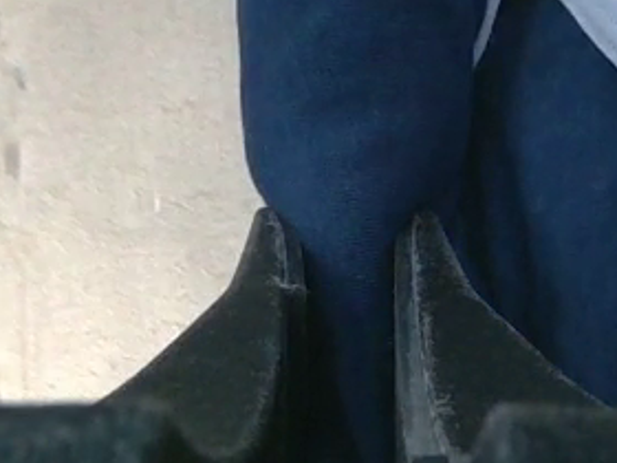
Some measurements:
Tell me the distance between the spot at pixel x=373, y=137 and the spot at pixel x=14, y=146. Measure in centimeters.
Answer: About 12.6 cm.
Please tell me the depth of the spot at pixel x=373, y=137 as seen from the camera. Measure in centimeters.
Answer: 13.2 cm.
Along the viewing direction, how far away is the spot at pixel x=578, y=325 in centimeters?
Answer: Depth: 13.6 cm.
How much distance lies between the spot at pixel x=18, y=128 and the spot at pixel x=157, y=221, point to point in centimeters?
Answer: Around 5.3 cm.
which one closer to camera, the spot at pixel x=501, y=87 or the spot at pixel x=168, y=221?
Answer: The spot at pixel x=501, y=87 is closer.
Find the depth of the spot at pixel x=18, y=128. Measure in centimeters.
Answer: Somewhere near 23.0 cm.
please estimate depth for the spot at pixel x=157, y=221
Measure in centimeters.
Answer: 20.1 cm or so.
